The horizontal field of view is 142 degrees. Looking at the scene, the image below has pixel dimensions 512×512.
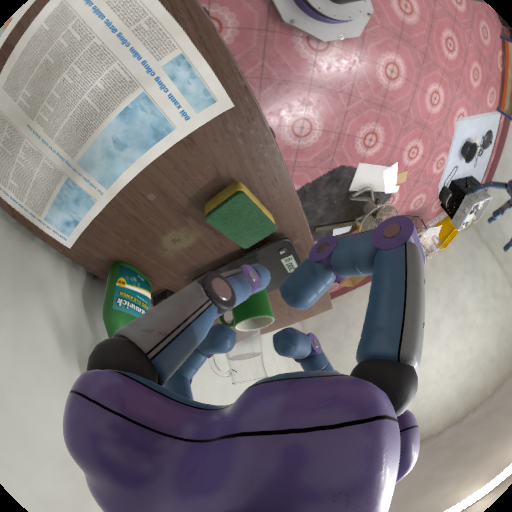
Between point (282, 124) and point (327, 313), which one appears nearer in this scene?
point (282, 124)

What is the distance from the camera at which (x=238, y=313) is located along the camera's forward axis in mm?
372

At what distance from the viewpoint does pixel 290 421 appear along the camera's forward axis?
0.022 meters

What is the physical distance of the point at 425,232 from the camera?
1486 millimetres

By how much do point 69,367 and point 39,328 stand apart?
83mm

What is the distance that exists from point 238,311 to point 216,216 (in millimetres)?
190

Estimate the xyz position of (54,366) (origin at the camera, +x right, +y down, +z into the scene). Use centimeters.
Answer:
(-32.6, 17.9, 18.3)

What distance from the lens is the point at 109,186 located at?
0.708ft

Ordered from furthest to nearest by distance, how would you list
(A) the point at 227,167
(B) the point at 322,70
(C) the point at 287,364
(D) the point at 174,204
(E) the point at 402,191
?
(E) the point at 402,191, (C) the point at 287,364, (B) the point at 322,70, (D) the point at 174,204, (A) the point at 227,167

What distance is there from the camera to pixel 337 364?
2.310 meters

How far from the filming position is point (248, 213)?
0.896 ft

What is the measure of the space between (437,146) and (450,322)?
226.8 cm

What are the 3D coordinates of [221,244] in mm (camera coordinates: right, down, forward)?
(-60, -20, 358)

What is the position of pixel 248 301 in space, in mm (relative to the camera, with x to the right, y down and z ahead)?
(-14, 84, 376)

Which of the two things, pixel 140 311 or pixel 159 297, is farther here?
pixel 159 297

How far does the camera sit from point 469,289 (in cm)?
183.2

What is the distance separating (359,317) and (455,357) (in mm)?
1609

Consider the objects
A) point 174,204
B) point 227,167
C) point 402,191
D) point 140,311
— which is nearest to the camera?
point 227,167

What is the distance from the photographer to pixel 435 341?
1.826 metres

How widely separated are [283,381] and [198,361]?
137 mm

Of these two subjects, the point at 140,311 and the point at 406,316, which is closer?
the point at 406,316

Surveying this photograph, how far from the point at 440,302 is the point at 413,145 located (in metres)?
2.237

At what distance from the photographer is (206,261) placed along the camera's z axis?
38.6cm
